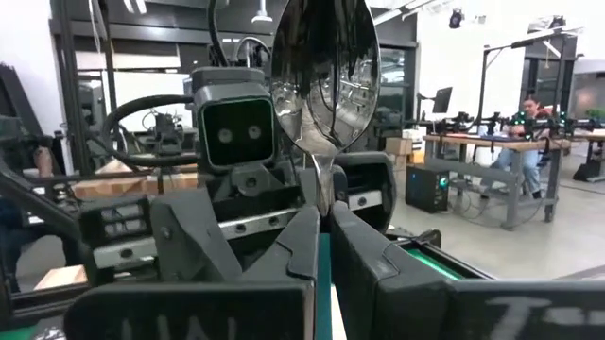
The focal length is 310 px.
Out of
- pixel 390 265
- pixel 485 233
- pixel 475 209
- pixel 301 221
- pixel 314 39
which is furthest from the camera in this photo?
pixel 475 209

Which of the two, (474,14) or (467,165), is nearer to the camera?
(467,165)

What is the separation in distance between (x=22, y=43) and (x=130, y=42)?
94.6cm

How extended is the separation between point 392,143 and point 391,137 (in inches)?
5.39

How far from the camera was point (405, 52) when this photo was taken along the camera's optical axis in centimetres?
508.0

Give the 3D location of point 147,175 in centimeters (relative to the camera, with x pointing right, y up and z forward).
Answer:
(-67.8, -3.3, 136.2)

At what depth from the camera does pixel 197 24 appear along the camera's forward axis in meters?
3.584

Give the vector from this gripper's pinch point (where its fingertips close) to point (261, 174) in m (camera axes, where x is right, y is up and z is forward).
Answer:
(-0.033, 0.015, 0.064)

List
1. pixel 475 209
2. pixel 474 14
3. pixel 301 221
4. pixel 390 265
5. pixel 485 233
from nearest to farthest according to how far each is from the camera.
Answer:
pixel 390 265, pixel 301 221, pixel 485 233, pixel 475 209, pixel 474 14

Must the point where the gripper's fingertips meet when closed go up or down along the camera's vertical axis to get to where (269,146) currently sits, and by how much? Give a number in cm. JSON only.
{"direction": "up", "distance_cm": 3.1}

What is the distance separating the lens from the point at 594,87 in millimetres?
4201

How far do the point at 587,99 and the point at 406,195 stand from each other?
319.7 centimetres

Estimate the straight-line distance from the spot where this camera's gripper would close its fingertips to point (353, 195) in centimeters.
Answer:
7.5

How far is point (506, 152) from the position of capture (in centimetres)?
274.1

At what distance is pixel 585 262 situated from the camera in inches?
84.01

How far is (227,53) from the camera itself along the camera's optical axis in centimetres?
19.1

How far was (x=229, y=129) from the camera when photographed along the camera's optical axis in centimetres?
17.4

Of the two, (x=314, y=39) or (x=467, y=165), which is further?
(x=467, y=165)

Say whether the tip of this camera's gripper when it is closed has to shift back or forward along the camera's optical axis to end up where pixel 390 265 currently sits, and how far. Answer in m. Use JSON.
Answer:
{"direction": "back", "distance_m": 0.045}

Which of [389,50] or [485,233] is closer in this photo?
[485,233]

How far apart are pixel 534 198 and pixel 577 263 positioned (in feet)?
2.893

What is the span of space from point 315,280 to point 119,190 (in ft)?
4.729

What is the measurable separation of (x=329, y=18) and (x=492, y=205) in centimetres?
364.1

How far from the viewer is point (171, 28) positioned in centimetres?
351.5

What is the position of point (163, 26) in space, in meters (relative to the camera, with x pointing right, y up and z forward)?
(-1.569, 1.609, 3.486)

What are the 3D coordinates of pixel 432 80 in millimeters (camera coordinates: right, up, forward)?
(2164, 1426, 5019)

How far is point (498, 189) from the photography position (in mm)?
2950
